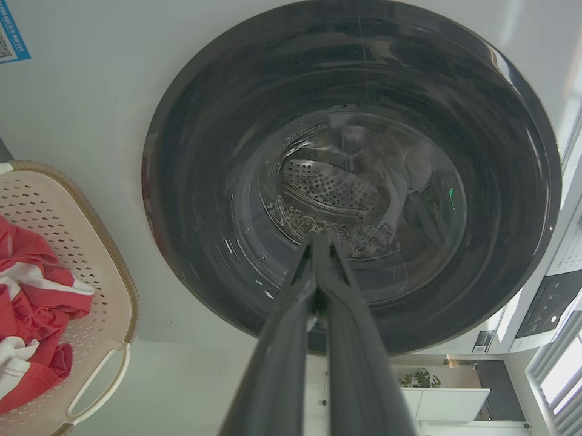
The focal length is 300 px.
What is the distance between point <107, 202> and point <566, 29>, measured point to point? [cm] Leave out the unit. 55
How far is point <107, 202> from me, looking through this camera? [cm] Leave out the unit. 42
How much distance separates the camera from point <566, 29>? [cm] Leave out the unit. 24
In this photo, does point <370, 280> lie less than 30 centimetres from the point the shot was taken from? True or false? false
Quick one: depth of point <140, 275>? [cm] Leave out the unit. 50
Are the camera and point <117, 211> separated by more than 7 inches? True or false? true
